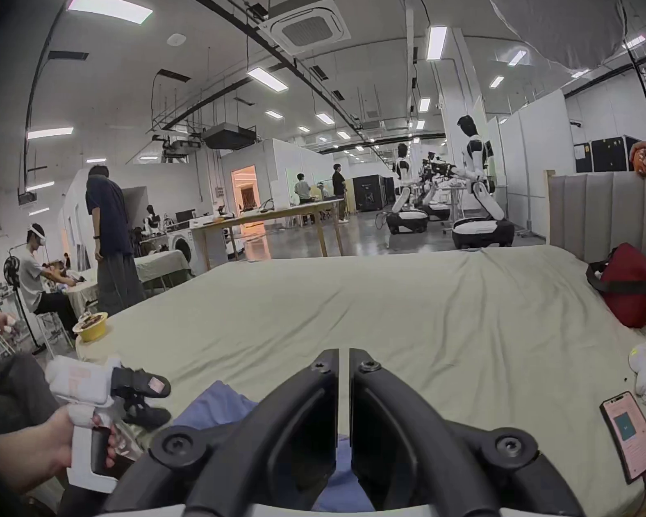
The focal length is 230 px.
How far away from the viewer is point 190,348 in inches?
21.43

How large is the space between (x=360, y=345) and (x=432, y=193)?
478.1cm

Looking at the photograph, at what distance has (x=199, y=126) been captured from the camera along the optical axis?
6450 millimetres

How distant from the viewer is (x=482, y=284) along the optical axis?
61.1cm

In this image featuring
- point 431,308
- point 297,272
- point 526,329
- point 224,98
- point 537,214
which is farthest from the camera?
point 224,98

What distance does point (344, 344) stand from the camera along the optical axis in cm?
48.9

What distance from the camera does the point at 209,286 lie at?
1126mm

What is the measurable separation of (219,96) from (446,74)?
217.69 inches

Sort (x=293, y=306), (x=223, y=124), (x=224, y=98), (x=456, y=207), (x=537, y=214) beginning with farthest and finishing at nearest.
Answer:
(x=224, y=98) → (x=223, y=124) → (x=456, y=207) → (x=537, y=214) → (x=293, y=306)

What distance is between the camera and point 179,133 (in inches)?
217.61

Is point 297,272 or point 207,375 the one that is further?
point 297,272

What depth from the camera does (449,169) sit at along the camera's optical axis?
1993 millimetres

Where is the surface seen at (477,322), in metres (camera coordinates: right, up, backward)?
(0.354, -0.150, -0.446)

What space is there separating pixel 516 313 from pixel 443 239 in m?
2.930

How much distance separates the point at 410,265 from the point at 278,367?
705 millimetres

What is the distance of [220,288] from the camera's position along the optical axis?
1057 millimetres

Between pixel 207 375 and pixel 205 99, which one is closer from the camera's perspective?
pixel 207 375

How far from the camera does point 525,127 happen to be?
75.64 inches

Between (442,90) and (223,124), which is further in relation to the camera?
(223,124)

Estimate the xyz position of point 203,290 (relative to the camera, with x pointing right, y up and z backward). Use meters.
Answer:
(-0.607, -0.159, -1.077)

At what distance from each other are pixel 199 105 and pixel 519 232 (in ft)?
22.616

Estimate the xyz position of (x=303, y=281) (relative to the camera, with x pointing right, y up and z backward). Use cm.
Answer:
(-8.0, -9.5, -96.1)

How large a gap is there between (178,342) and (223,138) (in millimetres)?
7361
